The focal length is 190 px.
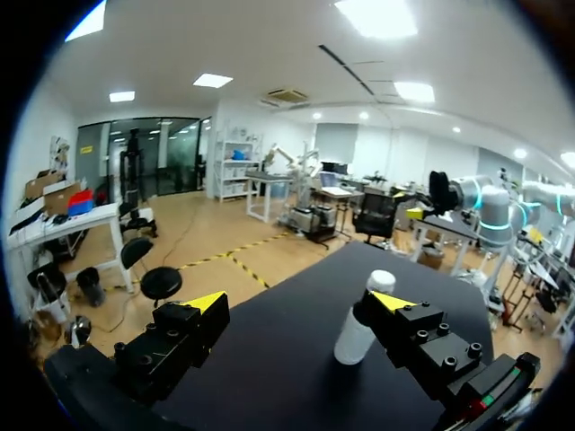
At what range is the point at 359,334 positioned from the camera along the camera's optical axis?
0.241 meters

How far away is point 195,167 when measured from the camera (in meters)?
3.853

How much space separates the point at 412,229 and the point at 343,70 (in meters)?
2.817

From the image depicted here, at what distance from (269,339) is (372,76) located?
2826 mm

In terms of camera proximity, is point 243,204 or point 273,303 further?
point 243,204

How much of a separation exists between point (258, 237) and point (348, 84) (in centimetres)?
264.2

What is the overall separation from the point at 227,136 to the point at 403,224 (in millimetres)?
3699

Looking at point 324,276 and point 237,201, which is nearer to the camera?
point 324,276

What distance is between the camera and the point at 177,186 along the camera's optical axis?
3694 mm

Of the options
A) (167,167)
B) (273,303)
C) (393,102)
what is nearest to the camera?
(273,303)

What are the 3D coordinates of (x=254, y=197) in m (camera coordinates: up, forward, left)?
(0.498, 4.006, 0.816)

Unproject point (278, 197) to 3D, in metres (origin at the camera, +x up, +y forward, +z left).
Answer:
(0.494, 4.187, 0.326)

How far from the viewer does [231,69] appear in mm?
1934

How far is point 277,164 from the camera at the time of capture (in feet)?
13.462

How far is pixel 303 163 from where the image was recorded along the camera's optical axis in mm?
3148

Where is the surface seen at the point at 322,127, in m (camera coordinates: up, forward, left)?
(2.530, 4.689, -0.791)

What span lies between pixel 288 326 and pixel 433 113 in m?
3.480

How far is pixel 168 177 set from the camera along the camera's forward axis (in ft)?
11.329

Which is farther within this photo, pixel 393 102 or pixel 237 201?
pixel 237 201

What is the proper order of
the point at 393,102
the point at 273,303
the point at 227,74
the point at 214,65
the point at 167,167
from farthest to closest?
the point at 167,167 > the point at 393,102 > the point at 227,74 > the point at 214,65 > the point at 273,303

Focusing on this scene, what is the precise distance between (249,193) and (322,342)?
9.911 ft

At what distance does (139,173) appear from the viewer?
183.0 cm

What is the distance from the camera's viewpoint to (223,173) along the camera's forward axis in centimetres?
334.9
